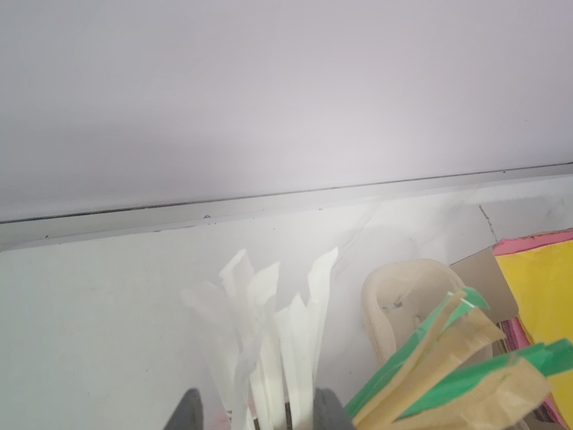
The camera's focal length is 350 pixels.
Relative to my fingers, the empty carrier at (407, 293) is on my right.
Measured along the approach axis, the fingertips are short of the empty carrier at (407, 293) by 19.6 cm.
